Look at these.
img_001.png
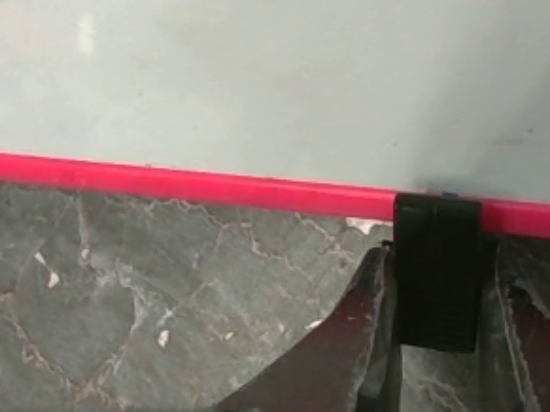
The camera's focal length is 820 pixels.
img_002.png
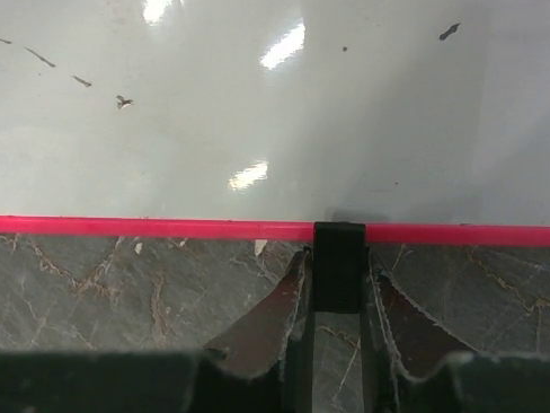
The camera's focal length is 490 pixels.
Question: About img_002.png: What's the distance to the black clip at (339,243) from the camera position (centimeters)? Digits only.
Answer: 12.3

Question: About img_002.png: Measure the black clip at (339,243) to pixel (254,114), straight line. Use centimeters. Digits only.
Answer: 3.9

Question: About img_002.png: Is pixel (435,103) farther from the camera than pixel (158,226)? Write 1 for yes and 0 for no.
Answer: 0

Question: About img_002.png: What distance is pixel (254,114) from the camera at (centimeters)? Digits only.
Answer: 12.5

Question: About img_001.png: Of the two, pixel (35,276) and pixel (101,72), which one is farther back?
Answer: pixel (35,276)

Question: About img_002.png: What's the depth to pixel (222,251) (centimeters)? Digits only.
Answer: 16.5

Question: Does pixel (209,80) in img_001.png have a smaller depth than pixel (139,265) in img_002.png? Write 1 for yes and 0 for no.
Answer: 1

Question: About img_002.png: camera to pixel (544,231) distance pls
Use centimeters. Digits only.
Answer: 11.8

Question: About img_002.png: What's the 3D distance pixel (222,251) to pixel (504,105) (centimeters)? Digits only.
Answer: 9.8

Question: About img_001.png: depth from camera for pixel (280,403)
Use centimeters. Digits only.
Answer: 8.1

